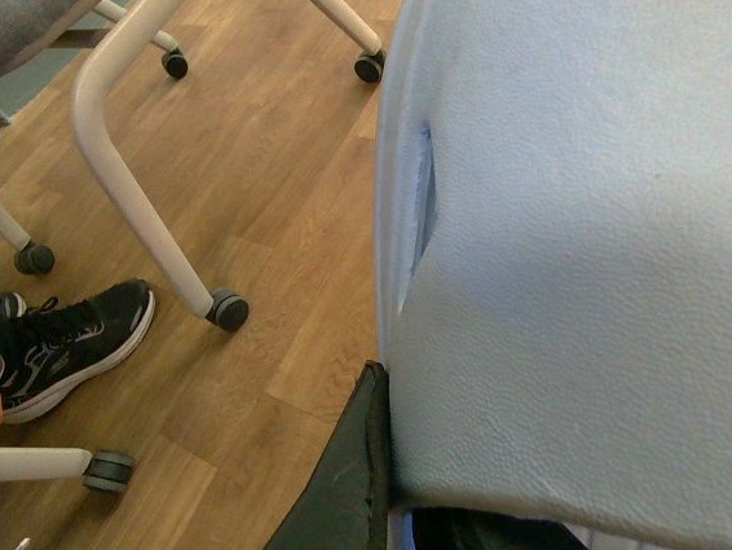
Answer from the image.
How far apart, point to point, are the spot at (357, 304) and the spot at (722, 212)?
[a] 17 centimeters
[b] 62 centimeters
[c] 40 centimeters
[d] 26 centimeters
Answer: b
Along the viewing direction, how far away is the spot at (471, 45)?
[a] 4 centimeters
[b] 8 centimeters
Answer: b
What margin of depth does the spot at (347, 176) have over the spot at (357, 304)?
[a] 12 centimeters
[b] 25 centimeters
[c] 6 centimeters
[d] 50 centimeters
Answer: a
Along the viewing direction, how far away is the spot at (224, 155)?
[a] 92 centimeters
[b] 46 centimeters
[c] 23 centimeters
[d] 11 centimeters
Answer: a
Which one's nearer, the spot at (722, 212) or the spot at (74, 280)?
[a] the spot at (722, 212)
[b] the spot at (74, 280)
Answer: a
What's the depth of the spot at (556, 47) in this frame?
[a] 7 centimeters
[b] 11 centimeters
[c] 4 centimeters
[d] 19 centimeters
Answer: a
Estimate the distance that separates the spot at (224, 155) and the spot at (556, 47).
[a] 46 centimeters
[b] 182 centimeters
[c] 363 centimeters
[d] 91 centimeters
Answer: d
